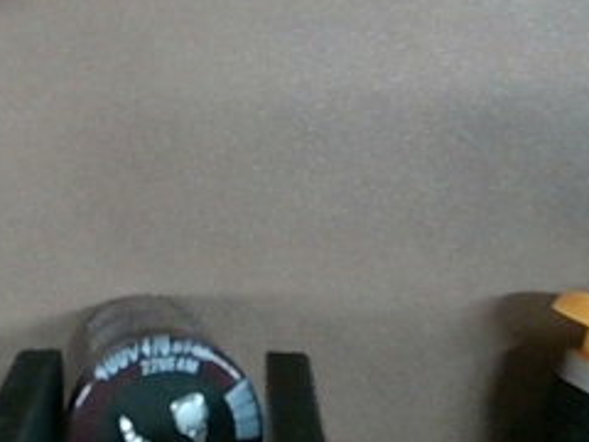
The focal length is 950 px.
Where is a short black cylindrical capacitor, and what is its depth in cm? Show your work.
Pixel: (165, 413)
Edge pixels: (69, 417), (258, 417)
Apparent size = 258 − 69 = 189 px
True size ≈ 2.9 cm
Distance from the camera = focal length × true size ÷ apparent size = 950 × 2.9 ÷ 189 = 14.6 cm
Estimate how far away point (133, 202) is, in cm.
18.6
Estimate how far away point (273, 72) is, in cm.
19.3
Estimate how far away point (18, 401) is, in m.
0.14
